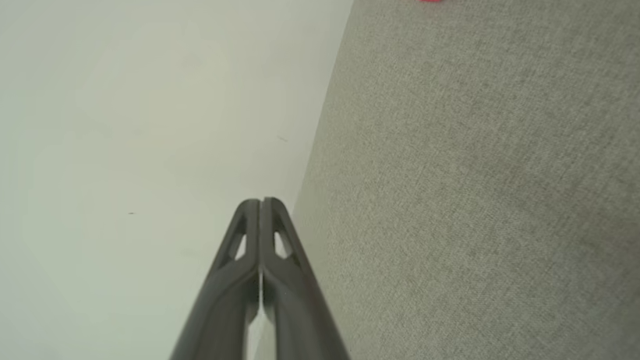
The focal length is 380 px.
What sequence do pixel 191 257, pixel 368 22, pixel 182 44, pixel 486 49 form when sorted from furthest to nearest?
pixel 191 257 > pixel 182 44 > pixel 368 22 > pixel 486 49

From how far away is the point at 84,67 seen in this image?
549mm

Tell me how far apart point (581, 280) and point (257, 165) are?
56.3 cm

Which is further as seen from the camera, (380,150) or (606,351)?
(380,150)

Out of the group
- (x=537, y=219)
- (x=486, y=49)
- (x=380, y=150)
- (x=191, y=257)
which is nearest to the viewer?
(x=537, y=219)

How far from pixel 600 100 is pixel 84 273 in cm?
79.4

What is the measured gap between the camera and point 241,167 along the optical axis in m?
0.660

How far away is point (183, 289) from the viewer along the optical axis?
734 millimetres

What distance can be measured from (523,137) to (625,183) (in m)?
0.047

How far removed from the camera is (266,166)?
668 millimetres

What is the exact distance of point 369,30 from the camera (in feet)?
1.225

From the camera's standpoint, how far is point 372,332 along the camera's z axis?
26.0 centimetres

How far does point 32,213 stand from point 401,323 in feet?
2.215

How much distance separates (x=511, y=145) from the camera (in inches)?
7.13

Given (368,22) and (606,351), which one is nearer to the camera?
(606,351)

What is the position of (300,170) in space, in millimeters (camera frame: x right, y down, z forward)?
(-38, -18, 679)

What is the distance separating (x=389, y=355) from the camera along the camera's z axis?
23.6 centimetres

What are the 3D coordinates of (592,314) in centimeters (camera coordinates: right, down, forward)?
(9.3, 4.7, 13.9)

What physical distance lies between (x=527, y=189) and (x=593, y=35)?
0.062 metres

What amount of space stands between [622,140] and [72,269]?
80.3 centimetres

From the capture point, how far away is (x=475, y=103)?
209mm

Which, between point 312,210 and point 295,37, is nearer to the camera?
point 312,210

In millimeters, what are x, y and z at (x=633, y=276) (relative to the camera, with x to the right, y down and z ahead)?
(100, 31, 130)
